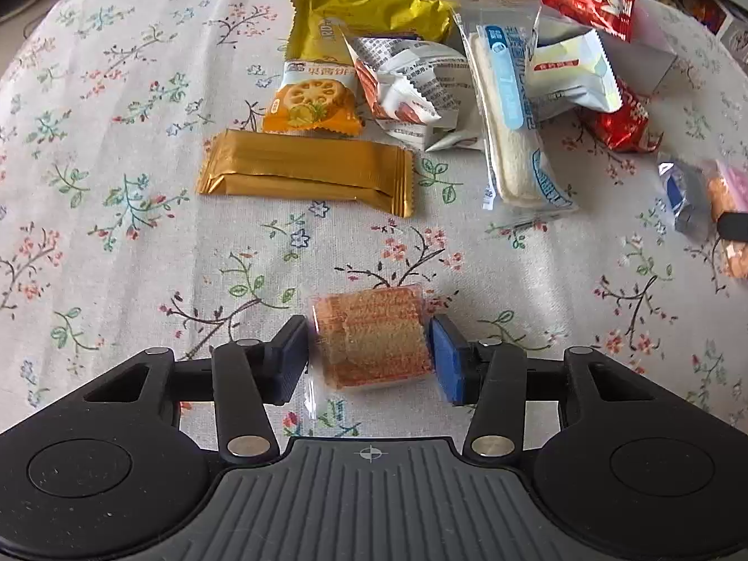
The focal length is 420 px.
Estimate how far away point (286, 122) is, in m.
0.204
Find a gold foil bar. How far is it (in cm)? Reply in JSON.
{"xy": [243, 164], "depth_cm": 19.2}
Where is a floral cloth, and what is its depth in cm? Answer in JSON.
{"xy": [72, 252], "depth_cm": 17.2}
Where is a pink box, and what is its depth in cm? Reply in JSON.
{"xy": [643, 61], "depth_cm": 23.2}
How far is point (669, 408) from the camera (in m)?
0.061
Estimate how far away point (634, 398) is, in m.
0.071
